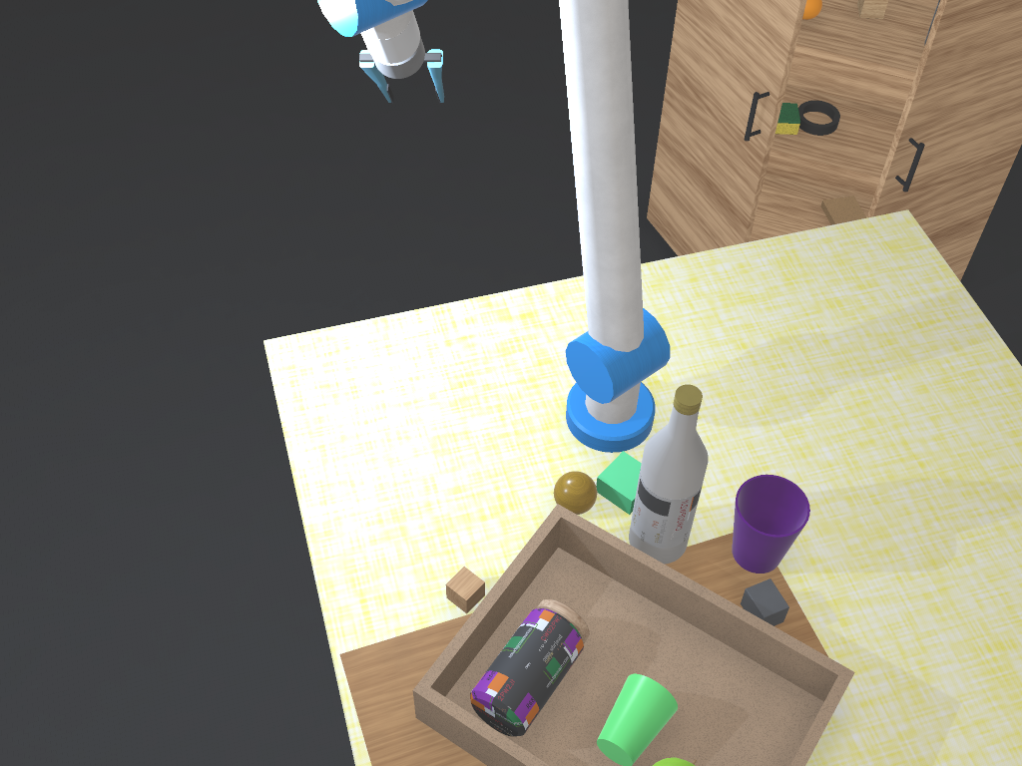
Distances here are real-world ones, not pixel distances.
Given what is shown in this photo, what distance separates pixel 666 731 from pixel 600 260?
21.83 inches

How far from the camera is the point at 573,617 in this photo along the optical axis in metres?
1.395

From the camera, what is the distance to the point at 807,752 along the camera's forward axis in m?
1.296

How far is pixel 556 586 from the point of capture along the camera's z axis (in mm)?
1499

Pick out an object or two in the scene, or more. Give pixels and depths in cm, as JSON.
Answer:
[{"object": "ball", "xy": [575, 492], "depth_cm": 153.0}, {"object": "jar", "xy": [530, 667], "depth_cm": 134.9}]

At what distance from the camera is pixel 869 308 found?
1810 mm

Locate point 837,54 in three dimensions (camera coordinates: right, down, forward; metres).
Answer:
(0.680, -0.684, 2.488)

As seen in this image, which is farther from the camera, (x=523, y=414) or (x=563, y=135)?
(x=563, y=135)

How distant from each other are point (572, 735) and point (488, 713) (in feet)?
0.343

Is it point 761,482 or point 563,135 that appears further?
point 563,135

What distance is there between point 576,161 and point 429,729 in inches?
26.52

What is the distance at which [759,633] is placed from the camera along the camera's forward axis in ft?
4.569

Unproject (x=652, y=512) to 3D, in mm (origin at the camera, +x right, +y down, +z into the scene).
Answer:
(170, 156, 1442)

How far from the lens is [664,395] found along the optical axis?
169.9 centimetres

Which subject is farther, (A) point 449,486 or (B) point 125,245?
(B) point 125,245

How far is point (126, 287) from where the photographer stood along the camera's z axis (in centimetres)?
283.5

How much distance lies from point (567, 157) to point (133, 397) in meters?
1.276

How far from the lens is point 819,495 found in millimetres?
1597
